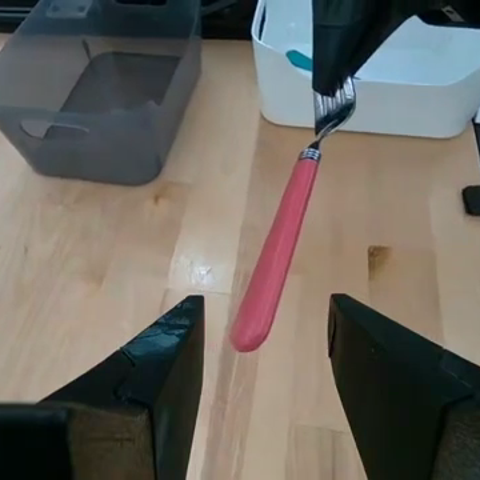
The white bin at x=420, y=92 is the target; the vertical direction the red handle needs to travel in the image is up.
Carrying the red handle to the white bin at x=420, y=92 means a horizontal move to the right in the frame.
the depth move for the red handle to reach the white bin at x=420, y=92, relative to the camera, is farther
